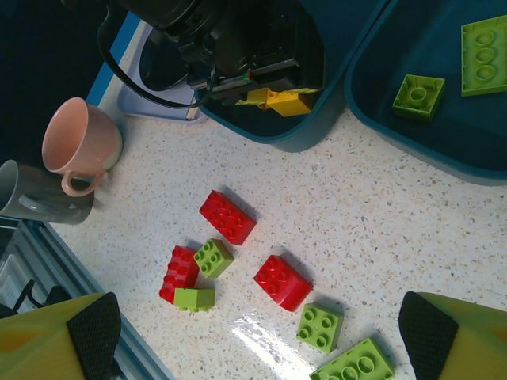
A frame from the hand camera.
Setting something down next to the pink cup but not between the green brick seen at (321, 324) and the pink cup, which side of the pink cup should it go, right or left?
Answer: left
Making a collage where they overlap and the real depth order is kept, which of the pink cup or the green brick seen at (321, 324) goes behind?
Answer: the pink cup
In image coordinates where x increases rightward, what sign, negative or positive, does the horizontal displacement from the green brick seen at (321, 324) to the pink cup have?
Answer: negative
Does reaching the green brick seen at (321, 324) with the camera take a longer move than reaching the pink cup?
Answer: no
If you scatter-plot the objects' pixel coordinates on matplotlib's default y-up axes without inverting them, which of the green brick seen at (321, 324) or the pink cup is plotted lower?
Answer: the pink cup
